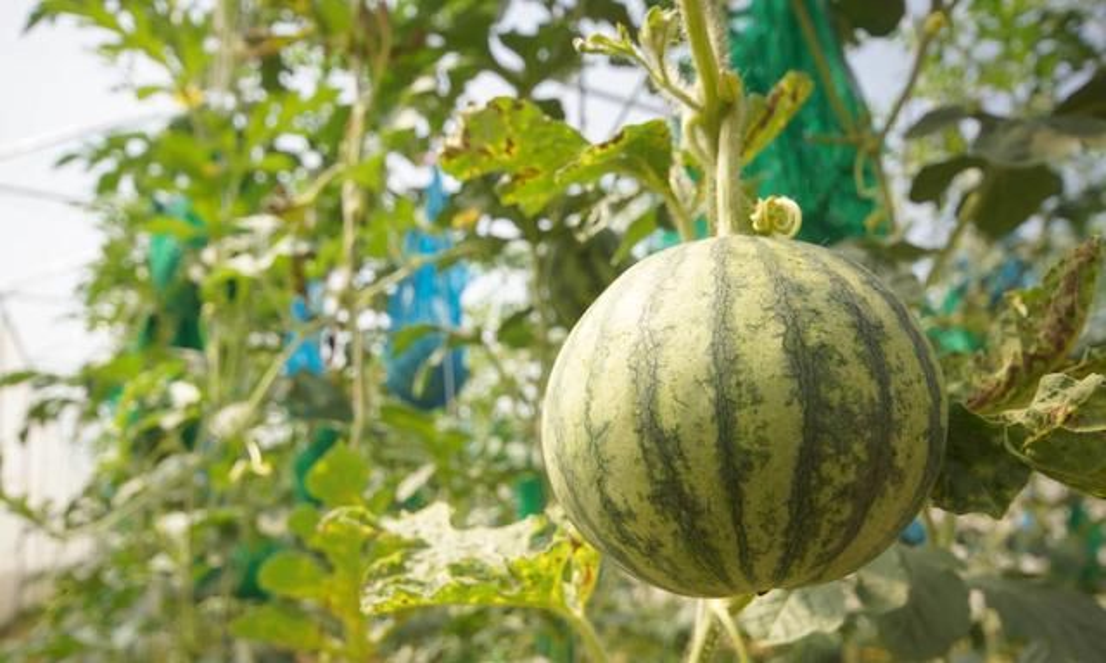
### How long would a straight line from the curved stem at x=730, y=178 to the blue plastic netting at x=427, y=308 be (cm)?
That's roughly 100.1 cm.

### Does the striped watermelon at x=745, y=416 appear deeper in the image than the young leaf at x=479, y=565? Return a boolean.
false

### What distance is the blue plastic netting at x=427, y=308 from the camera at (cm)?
About 155.2 cm.

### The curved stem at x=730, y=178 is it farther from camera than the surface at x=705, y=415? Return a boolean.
true

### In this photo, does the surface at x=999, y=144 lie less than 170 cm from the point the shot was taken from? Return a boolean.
true

